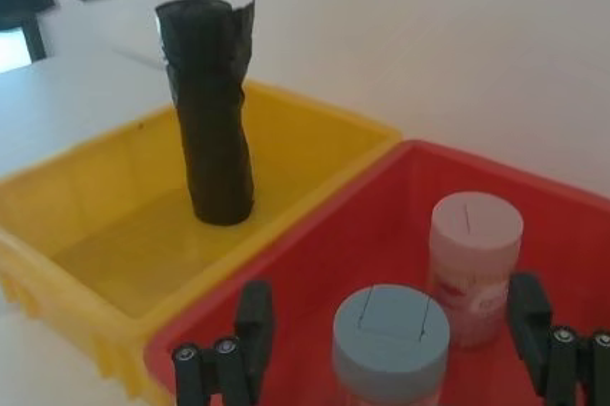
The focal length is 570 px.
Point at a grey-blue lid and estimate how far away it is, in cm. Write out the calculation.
Position in the image: (390, 330)
Endpoints: (332, 345), (447, 345)
Size in pixels = 447 − 332 = 115 px
Actual size ≈ 5.0 cm
Distance = focal length × actual size / size in pixels = 570 × 5.0 / 115 = 24.8 cm
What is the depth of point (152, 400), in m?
0.296
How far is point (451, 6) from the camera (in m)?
0.448
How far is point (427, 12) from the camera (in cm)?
46.1
